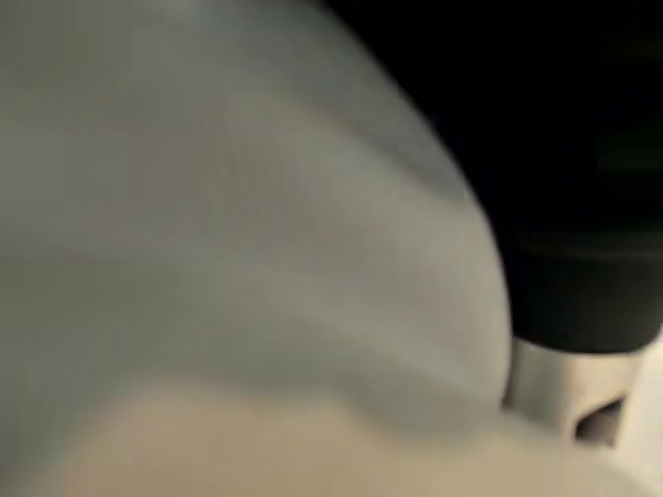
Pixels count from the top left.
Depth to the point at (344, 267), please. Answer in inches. 3.7
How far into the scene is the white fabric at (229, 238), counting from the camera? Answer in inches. 3.5
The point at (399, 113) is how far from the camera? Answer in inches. 4.6
